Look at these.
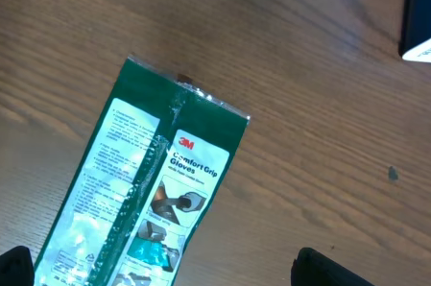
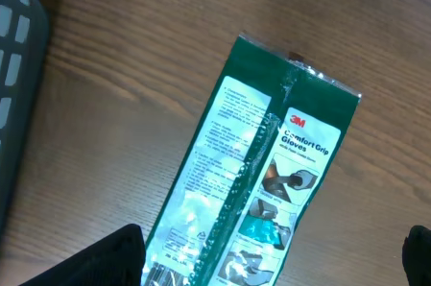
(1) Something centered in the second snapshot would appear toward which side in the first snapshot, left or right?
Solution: left
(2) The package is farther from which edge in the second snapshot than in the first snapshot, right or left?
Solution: left
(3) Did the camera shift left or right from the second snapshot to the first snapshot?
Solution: right
